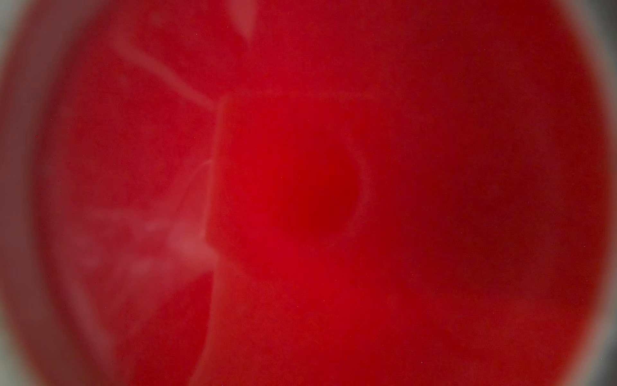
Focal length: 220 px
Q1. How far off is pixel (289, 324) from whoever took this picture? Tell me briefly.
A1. Pixel (289, 324) sits about 3.6in away.

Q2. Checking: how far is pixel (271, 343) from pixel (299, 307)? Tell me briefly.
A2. It's about 0.7in.

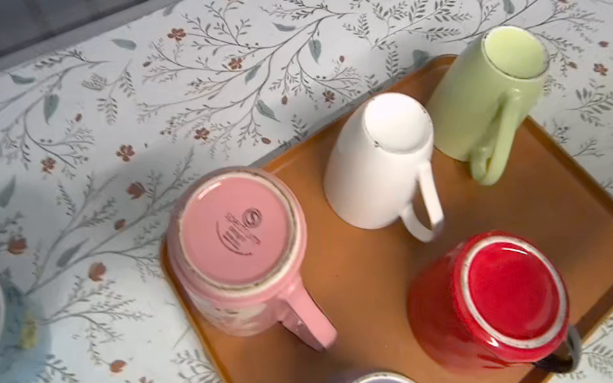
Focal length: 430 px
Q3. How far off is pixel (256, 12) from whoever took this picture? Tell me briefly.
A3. Pixel (256, 12) sits about 19.2in away.

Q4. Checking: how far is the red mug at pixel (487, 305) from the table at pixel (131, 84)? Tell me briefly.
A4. It's about 14.7in.

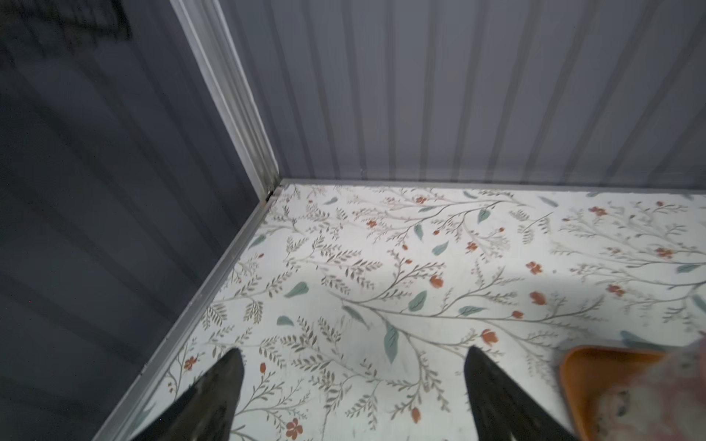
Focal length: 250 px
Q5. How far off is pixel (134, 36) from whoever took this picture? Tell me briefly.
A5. Pixel (134, 36) sits about 11.9in away.

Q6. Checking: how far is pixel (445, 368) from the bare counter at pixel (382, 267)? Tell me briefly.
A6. It's about 5.0in.

